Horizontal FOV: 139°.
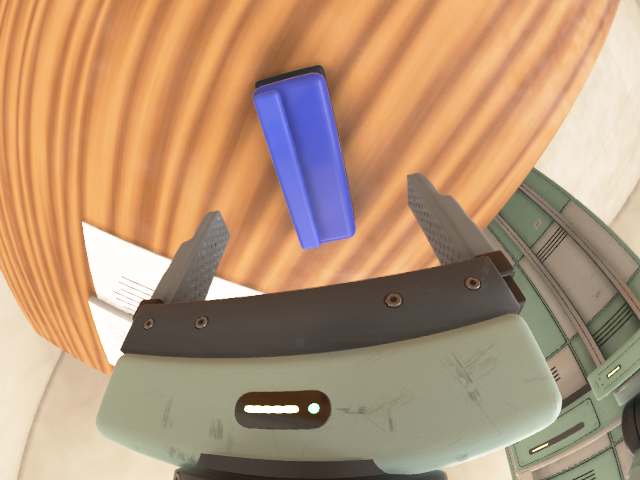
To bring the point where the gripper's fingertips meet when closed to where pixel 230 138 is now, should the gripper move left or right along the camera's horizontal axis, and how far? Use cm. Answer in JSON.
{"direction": "left", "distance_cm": 7.4}

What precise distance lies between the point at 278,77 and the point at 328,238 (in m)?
0.138

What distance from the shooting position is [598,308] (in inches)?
14.07

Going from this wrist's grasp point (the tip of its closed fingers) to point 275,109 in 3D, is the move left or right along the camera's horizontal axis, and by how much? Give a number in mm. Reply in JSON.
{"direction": "left", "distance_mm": 24}

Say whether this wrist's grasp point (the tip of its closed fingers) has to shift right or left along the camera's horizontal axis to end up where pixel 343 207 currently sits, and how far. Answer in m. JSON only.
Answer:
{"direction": "right", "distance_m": 0.023}

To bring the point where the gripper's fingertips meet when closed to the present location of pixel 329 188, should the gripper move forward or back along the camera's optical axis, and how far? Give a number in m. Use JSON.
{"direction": "forward", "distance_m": 0.046}

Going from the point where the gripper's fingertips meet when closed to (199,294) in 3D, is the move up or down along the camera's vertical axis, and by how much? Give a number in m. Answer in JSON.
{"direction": "down", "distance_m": 0.046}

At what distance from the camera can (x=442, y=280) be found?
60 millimetres

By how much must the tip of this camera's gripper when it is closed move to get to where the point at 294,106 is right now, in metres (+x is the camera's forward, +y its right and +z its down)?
(0.009, -0.013, -0.069)

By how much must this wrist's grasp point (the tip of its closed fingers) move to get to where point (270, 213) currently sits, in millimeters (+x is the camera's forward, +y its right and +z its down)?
(107, -45, -6)

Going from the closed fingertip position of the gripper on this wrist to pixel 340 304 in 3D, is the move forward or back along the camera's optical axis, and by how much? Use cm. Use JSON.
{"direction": "back", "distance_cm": 9.0}

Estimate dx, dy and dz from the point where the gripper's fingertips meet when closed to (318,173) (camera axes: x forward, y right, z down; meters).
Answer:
(0.039, 0.003, -0.029)

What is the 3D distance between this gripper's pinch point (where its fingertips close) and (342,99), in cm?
10.6

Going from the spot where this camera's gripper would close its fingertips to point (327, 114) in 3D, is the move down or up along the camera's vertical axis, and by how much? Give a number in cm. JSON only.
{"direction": "up", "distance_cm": 6.5}

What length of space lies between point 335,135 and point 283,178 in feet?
0.157

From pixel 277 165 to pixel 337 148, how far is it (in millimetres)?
44

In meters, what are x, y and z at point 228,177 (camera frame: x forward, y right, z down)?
(0.233, -0.086, -0.059)

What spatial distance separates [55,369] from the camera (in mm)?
1073

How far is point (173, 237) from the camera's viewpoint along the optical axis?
0.272m

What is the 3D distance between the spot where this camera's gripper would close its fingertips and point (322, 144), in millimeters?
54
